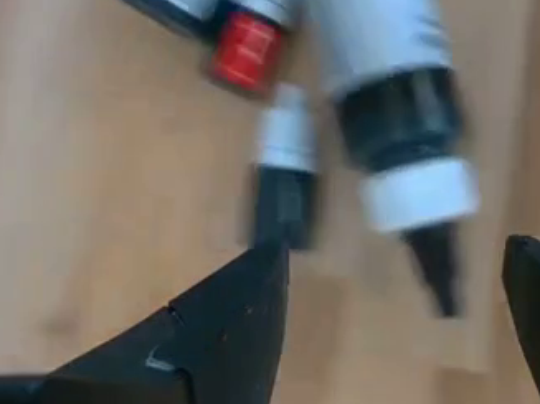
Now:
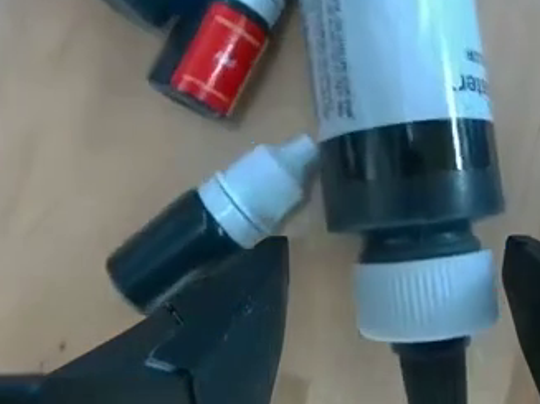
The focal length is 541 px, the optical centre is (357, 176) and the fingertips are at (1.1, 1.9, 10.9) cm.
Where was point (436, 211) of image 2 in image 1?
[415, 132]
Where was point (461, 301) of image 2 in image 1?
[442, 194]
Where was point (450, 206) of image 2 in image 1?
[424, 127]
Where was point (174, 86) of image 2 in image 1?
[218, 77]
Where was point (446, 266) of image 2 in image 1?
[427, 171]
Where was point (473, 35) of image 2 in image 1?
[422, 7]
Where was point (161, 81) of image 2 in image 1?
[210, 75]
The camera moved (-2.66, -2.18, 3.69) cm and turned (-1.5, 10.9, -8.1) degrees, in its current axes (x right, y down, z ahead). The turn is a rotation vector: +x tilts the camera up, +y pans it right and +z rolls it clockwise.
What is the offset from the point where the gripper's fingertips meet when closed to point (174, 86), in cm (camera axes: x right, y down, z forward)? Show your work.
Match in image 1: (218, 77)
Lens distortion: small
With the camera's turn undone = (218, 77) rotated by (1.5, -10.9, 8.1) degrees = (118, 27)
Parallax in y = 27 - 86 = -59 px
Pixels from centre = 27 - 176 = -149 px
Depth = (focal length * move down - pixels from centre * move ahead) / parallax = (541 * (-2.18) - (-149) * 3.69) / (-59) = (-1179.38 - (-549.81)) / (-59) = -629.57 / (-59) = 10.7 cm
Right of the camera = (x - centre x) * depth / focal length = (174 - 357) * 10.7 / 541 = -3.6 cm
Down from the camera = (y - centre y) * depth / focal length = (86 - 176) * 10.7 / 541 = -1.8 cm
From the fingertips = (right, down, depth) - fingertips = (-3.6, -1.8, 10.7) - (1.1, 1.9, 10.9) = (-4.7, -3.7, -0.2) cm
Between the fingers? no
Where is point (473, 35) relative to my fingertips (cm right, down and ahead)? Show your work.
Match in image 1: (422, 7)
Lens distortion: small
With the camera's turn undone = (422, 7) rotated by (1.5, -10.9, 8.1) degrees = (343, -3)
Parallax in x = 343 - 473 = -130 px
Pixels from centre = 343 - 357 = -14 px
Depth = (focal length * move right - pixels from centre * move ahead) / parallax = (541 * (-2.66) - (-14) * 3.69) / (-130) = (-1439.06 - (-51.66)) / (-130) = -1387.4 / (-130) = 10.7 cm
Right of the camera = (x - centre x) * depth / focal length = (473 - 357) * 10.7 / 541 = 2.3 cm
Down from the camera = (y - centre y) * depth / focal length = (35 - 176) * 10.7 / 541 = -2.8 cm
From the fingertips = (right, down, depth) - fingertips = (2.3, -2.8, 10.7) - (1.1, 1.9, 10.9) = (1.2, -4.7, -0.2) cm
Between the fingers? no
